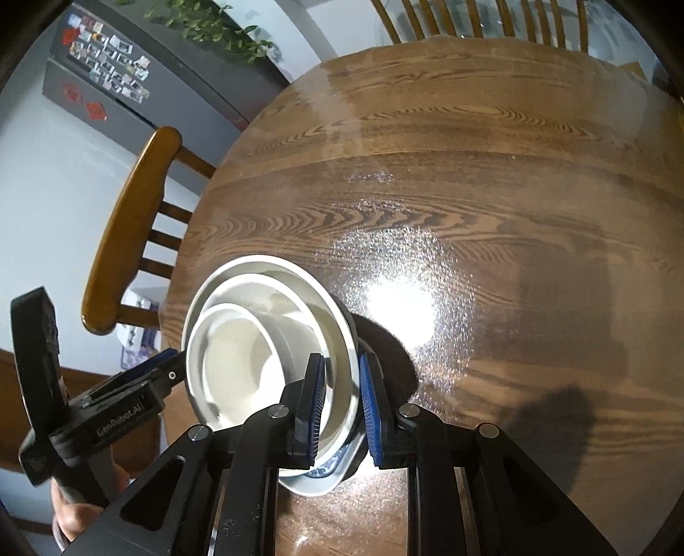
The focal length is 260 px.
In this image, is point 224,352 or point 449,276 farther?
point 449,276

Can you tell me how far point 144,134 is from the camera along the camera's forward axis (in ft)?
3.023

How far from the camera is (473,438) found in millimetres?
68

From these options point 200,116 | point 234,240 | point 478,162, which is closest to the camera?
point 478,162

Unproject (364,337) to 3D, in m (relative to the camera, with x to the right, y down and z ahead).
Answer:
(0.020, 0.035, 0.209)

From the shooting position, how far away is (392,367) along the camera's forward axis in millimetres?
193

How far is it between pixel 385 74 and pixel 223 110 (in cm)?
88.2

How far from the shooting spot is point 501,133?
0.648ft

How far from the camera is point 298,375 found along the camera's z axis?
0.130 metres

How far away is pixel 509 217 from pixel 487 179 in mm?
43

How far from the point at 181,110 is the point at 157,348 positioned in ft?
4.302

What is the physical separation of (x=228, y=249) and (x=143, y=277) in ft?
5.105

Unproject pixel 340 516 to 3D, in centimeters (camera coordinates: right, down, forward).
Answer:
(0.0, 19.5, 17.0)

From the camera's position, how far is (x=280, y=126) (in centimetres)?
36.6

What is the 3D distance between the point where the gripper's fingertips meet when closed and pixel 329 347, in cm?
1.1

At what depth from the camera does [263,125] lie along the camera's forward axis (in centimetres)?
39.6

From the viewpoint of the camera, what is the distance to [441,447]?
63mm

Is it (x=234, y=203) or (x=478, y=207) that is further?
(x=234, y=203)

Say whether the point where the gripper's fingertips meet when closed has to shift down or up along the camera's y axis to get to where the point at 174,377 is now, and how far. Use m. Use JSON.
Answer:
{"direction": "down", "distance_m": 0.021}

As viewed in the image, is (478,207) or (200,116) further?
(200,116)

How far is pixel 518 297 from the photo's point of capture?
0.535 feet

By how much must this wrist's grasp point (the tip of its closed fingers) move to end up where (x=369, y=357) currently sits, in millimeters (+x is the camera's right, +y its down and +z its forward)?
(12, -8, -15)

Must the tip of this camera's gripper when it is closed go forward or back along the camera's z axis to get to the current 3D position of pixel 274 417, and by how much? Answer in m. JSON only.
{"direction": "back", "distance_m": 0.053}

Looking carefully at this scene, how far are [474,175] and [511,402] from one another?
0.192m

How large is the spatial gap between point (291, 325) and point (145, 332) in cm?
160.9

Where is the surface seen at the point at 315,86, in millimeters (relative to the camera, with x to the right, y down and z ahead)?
(-43, -376, 369)

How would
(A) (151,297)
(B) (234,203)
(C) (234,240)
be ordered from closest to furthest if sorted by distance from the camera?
(C) (234,240), (B) (234,203), (A) (151,297)
